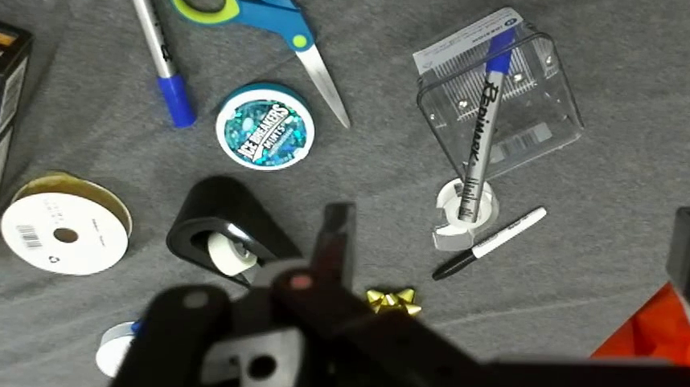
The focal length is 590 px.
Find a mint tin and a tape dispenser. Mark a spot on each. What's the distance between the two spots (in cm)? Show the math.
Mint tin: at (264, 128), depth: about 47.9 cm
Tape dispenser: at (216, 217), depth: about 47.5 cm
Offset in the image plane: about 8.2 cm
Depth offset = 47.9 - 47.5 = 0.4 cm
Distance = sqrt(offset in the image plane^2 + depth offset^2) = sqrt(8.2^2 + 0.4^2) = 8.2 cm
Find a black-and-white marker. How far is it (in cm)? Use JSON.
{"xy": [494, 242], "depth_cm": 60.8}
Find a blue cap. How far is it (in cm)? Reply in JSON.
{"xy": [499, 54], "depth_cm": 43.8}
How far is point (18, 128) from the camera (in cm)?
46.8
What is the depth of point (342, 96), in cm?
49.2
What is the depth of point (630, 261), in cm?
68.0
